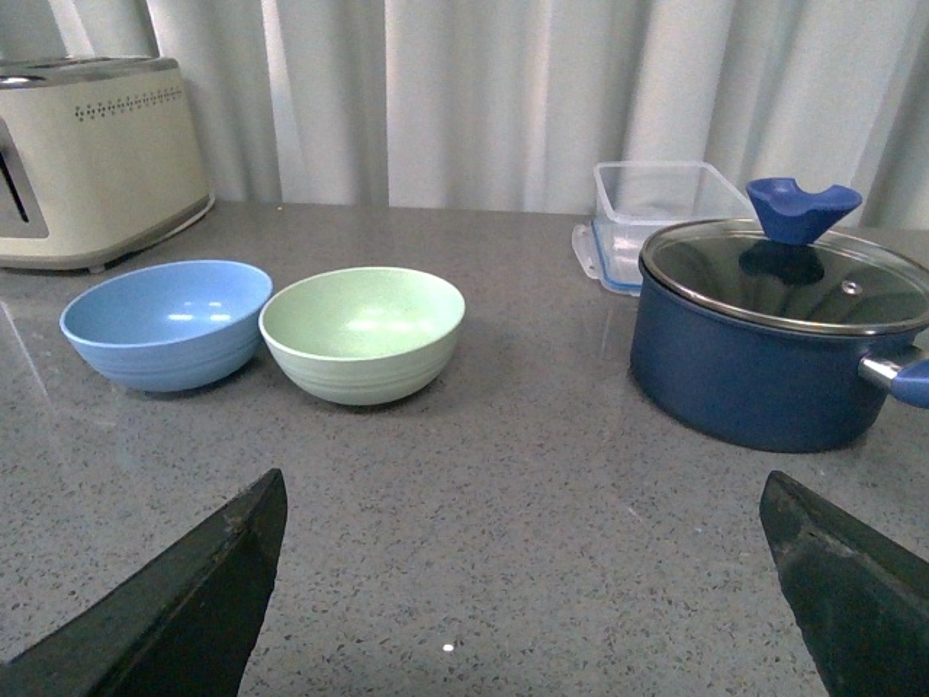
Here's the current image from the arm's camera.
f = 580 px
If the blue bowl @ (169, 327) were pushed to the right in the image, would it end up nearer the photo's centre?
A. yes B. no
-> A
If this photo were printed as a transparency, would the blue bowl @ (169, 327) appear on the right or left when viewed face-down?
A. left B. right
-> B
